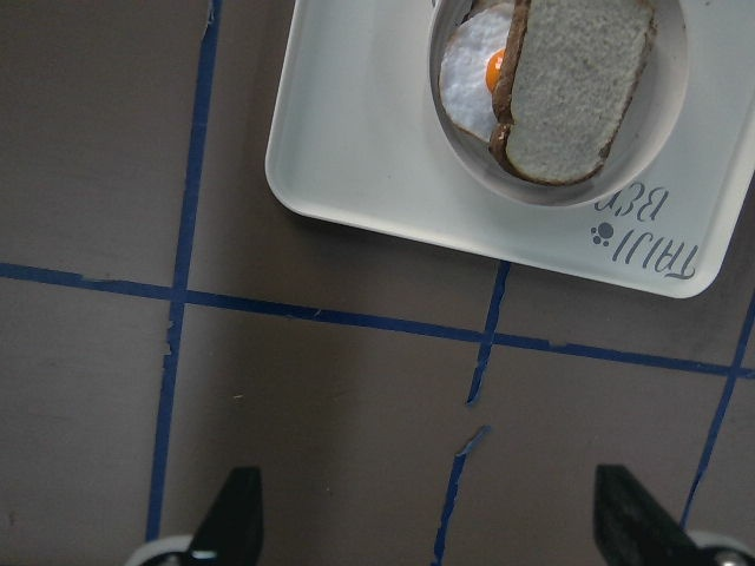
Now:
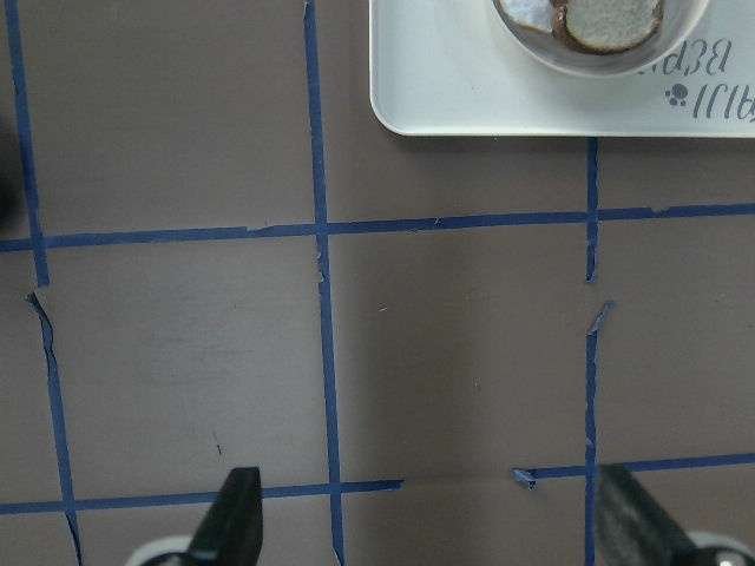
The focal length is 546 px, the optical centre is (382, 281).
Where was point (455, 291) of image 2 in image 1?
[323, 392]
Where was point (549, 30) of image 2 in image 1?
[486, 140]
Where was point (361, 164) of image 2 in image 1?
[244, 231]
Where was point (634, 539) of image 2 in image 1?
on the gripper
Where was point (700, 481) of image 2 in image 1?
out of view
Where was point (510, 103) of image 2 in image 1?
[427, 201]
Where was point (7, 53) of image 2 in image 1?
out of view
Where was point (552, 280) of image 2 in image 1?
[430, 398]
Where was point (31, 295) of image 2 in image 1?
out of view
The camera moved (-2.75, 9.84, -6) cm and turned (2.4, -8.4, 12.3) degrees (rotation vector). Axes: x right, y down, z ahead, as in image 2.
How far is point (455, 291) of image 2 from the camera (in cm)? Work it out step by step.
In image 1: (323, 392)
Lens distortion: small
With the camera's turn undone = (323, 392) rotated by (-2.4, 8.4, -12.3) degrees = (430, 417)
Parallax in y = 417 - 291 = 126 px
Pixels from centre = 417 - 281 = 136 px
Depth = (focal length * move down - pixels from centre * move ahead) / parallax = (546 * 9.84 - 136 * (-6)) / 126 = (5372.64 - (-816)) / 126 = 6188.64 / 126 = 49.1 cm
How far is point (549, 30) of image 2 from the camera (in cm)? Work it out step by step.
In image 1: (486, 140)
Lens distortion: small
With the camera's turn undone = (486, 140) rotated by (-2.4, 8.4, -12.3) degrees = (538, 132)
Parallax in y = 132 - 30 = 102 px
Pixels from centre = 132 - 281 = -149 px
Depth = (focal length * move down - pixels from centre * move ahead) / parallax = (546 * 9.84 - (-149) * (-6)) / 102 = (5372.64 - 894) / 102 = 4478.64 / 102 = 43.9 cm
